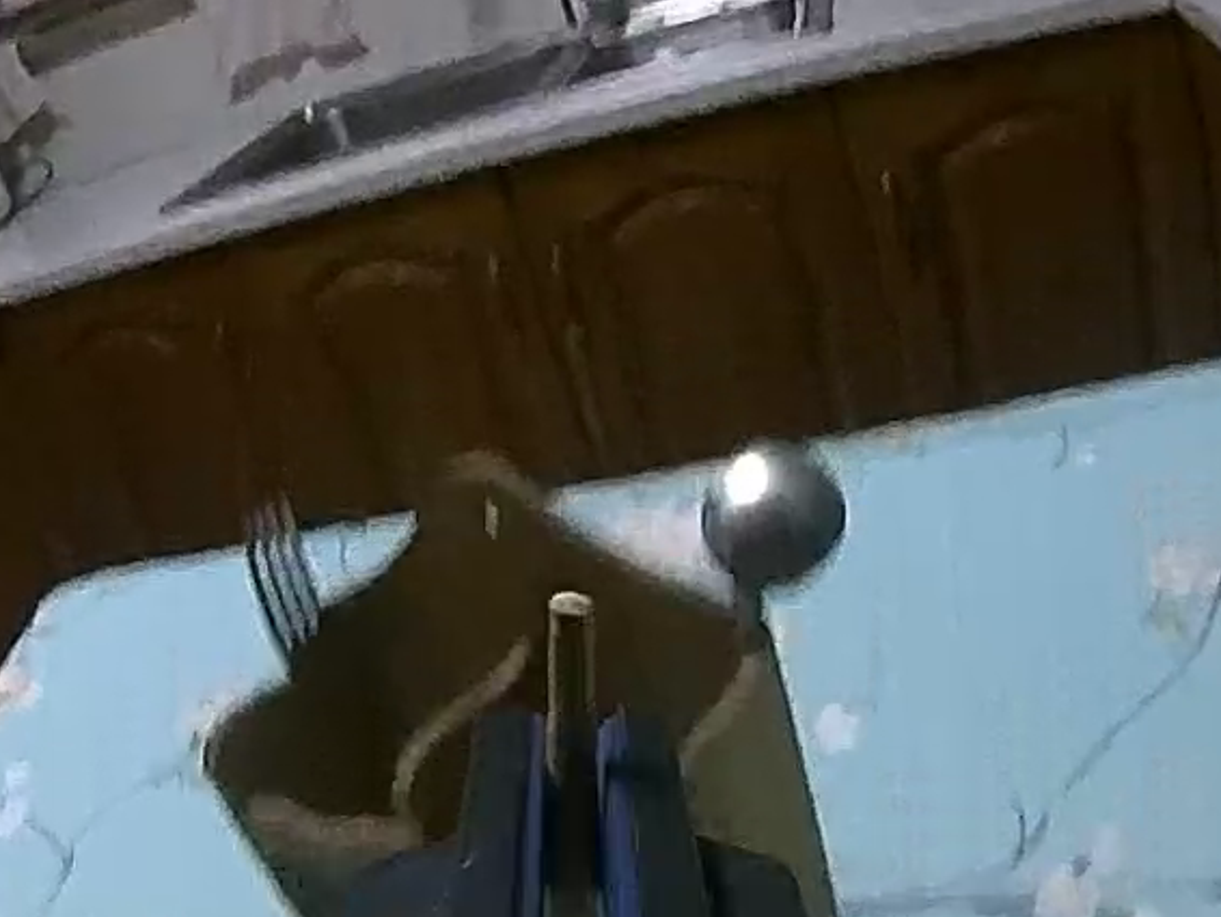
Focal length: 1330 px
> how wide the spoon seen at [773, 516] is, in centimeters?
3.8 centimeters.
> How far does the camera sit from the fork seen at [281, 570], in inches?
14.9 inches.
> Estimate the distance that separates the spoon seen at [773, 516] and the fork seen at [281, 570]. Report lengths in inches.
5.8 inches.
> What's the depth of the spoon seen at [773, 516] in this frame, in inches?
12.3 inches.
